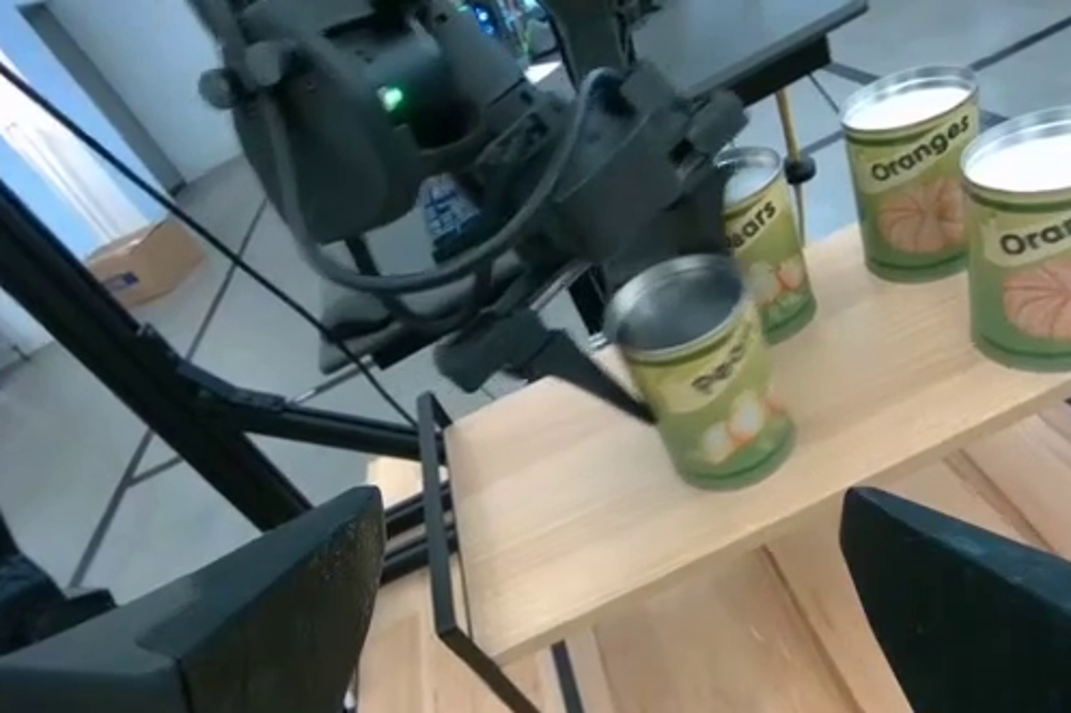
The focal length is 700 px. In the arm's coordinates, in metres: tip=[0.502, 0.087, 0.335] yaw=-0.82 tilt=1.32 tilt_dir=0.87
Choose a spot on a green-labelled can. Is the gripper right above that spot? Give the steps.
Green-labelled can: pixel (703, 399)
Where the gripper would land: below the image
Error right in the image ≈ 0.004 m
Error up in the image ≈ 0.179 m
Image right, in the arm's axes = (cos(yaw), sin(yaw)) = (cos(-0.82), sin(-0.82)) = (0.682, -0.731)
Image up, in the arm's axes = (-sin(yaw), cos(yaw)) = (0.731, 0.682)
Move = error right × image right + error up × image up = 0.004 × (0.682, -0.731) + 0.179 × (0.731, 0.682) = (0.134, 0.119) m
Goal = tip + move = (0.502, 0.087) + (0.134, 0.119) = (0.636, 0.206) m
Length of the move = √(0.134² + 0.119²) = 0.179 m
Lined up (within 0.02 m)? 0.179 ≥ 0.02, so no
